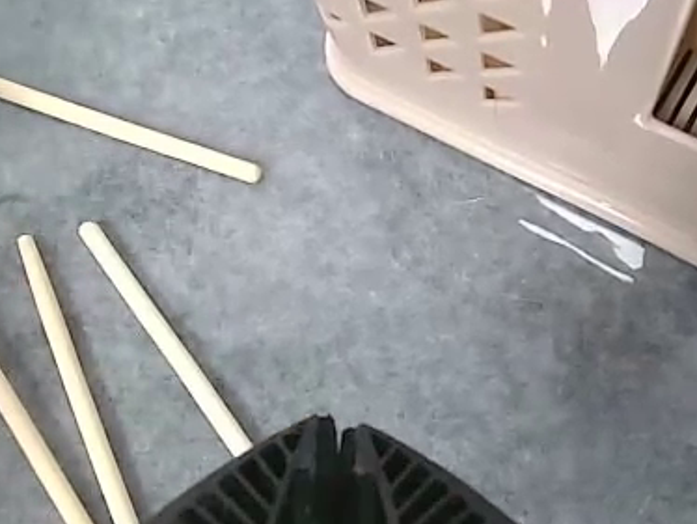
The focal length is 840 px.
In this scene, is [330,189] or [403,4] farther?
[330,189]

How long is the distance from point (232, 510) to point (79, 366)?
146 mm

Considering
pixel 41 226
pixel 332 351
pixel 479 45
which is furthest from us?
pixel 41 226

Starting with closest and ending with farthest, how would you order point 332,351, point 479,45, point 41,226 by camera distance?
point 479,45 → point 332,351 → point 41,226

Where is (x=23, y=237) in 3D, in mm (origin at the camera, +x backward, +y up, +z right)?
(-254, 7, -94)

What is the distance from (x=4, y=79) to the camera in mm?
274

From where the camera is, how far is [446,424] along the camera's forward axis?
21.9 cm

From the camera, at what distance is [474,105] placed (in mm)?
212

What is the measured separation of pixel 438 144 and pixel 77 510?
141 mm

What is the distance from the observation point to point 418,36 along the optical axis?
0.636ft

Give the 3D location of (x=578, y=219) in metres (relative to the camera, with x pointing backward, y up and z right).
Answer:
(-0.229, 0.012, 0.064)

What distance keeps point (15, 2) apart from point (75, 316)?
0.354ft

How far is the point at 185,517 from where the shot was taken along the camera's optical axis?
105mm

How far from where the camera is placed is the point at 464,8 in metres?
0.171

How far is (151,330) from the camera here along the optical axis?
23.8 cm

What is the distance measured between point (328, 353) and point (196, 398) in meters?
0.038

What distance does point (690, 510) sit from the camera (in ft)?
0.664

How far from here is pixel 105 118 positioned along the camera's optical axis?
261mm

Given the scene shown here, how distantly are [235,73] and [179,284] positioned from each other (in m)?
0.067

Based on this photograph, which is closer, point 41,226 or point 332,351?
point 332,351

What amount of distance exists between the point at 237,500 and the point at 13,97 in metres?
0.199

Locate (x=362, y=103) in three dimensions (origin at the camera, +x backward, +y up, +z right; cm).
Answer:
(-25.0, 4.6, 0.4)

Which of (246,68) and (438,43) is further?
(246,68)
